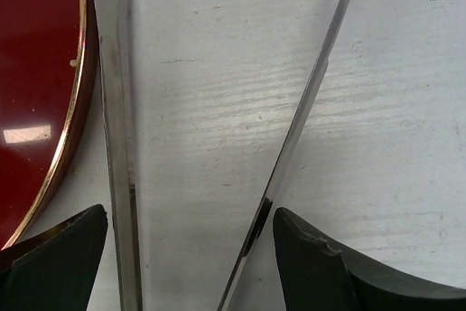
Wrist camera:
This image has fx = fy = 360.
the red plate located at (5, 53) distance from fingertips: 0.12 m
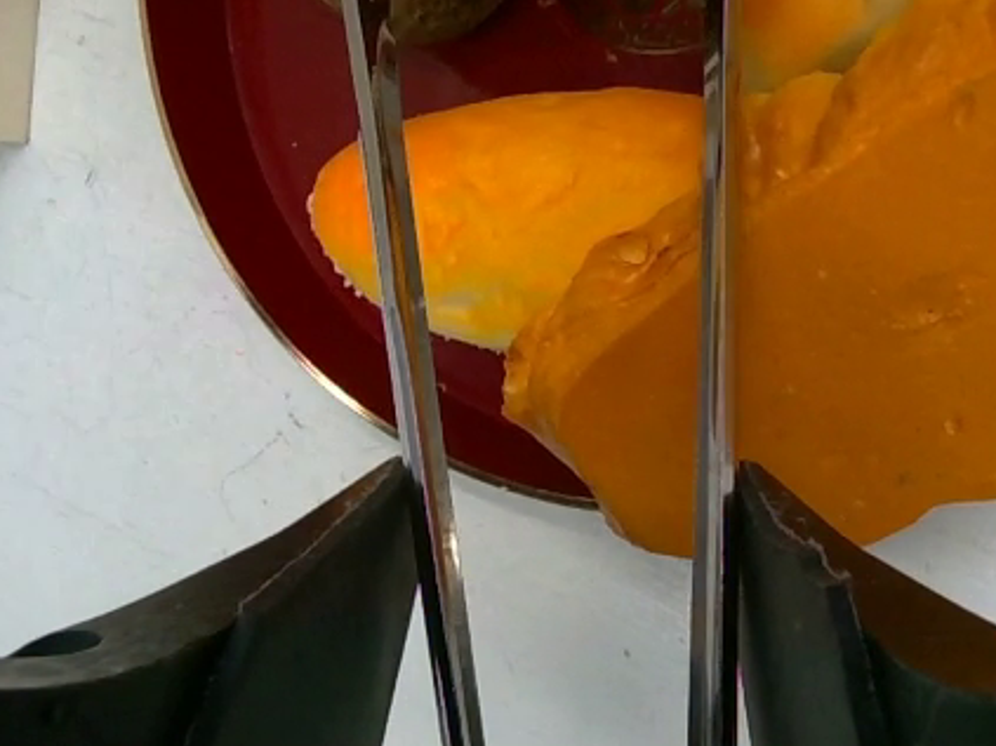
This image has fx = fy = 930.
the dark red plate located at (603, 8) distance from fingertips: 0.15 m
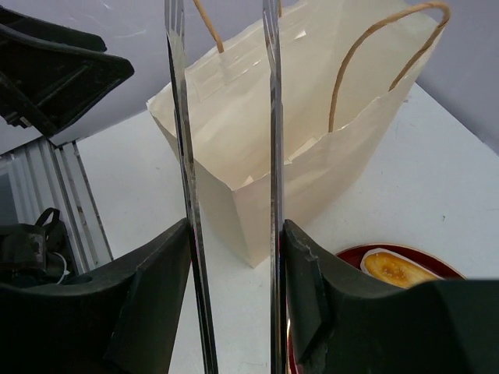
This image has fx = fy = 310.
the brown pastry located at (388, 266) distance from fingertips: 0.38 m
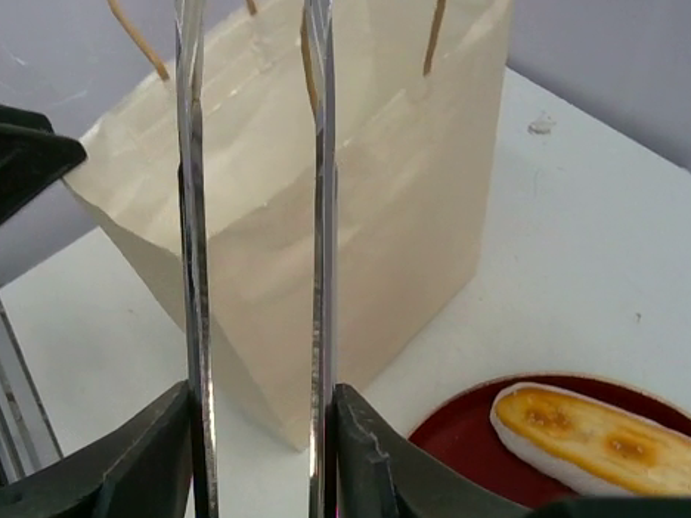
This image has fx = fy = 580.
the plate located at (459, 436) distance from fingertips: 0.40 m
